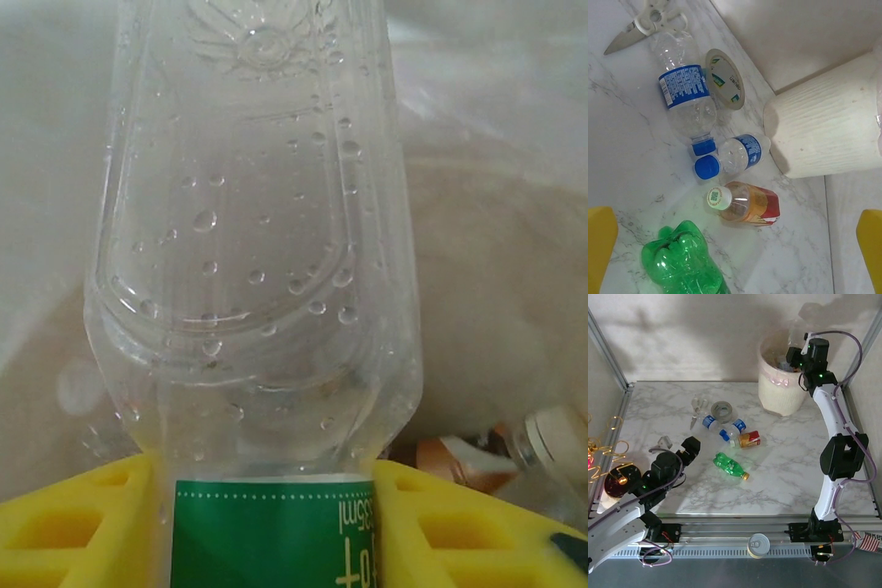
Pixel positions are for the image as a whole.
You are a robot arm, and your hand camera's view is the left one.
Operator: Please tell me the depth of point [573, 441] as seen from the camera. Answer in inches.
Robot: The depth is 8.5 inches.
Operator: Check if point [386, 546] is closer to camera than point [7, 96]. Yes or no?
Robot: Yes
Operator: closest to cam between point [452, 234] and point [538, 127]?
Robot: Point [538, 127] is closest.
Operator: Let me know the depth of point [502, 26]. Answer in inches.
Robot: Close to 7.9 inches.
Operator: What depth would a depth sensor at the camera report for point [241, 546]? Answer in inches.
Robot: The camera is 2.4 inches from point [241, 546].
